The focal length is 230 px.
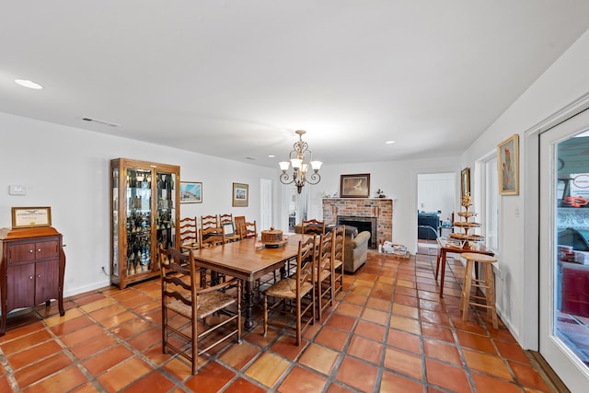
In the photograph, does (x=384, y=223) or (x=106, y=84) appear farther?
(x=384, y=223)

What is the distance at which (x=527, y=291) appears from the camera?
1.99 meters

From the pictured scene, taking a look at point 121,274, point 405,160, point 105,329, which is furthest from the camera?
point 405,160

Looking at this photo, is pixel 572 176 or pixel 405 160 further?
pixel 405 160

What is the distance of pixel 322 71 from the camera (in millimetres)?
1703

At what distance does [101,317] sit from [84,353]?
650mm

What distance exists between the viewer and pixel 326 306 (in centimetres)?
273

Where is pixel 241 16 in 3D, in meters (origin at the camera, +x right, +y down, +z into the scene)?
(-0.27, -0.92, 1.19)

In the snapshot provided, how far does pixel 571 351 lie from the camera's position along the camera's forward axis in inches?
63.9

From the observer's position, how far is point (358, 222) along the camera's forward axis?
618 cm

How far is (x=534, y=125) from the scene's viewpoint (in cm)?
187

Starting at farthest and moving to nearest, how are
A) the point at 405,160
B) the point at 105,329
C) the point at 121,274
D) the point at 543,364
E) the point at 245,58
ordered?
1. the point at 405,160
2. the point at 121,274
3. the point at 105,329
4. the point at 543,364
5. the point at 245,58

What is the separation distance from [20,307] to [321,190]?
18.5 feet

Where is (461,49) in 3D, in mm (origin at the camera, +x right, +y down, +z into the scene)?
(1038, -915, 1444)

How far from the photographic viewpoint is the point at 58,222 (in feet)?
9.73

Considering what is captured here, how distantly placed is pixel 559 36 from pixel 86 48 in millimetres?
2824

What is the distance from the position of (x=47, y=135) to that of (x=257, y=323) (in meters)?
3.40

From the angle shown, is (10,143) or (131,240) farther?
(131,240)

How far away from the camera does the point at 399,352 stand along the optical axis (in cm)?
201

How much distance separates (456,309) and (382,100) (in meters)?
2.57

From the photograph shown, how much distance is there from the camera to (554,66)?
1600 mm

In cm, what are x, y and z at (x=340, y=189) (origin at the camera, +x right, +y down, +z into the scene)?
(126, -20, 631)

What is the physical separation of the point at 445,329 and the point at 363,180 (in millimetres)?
4084
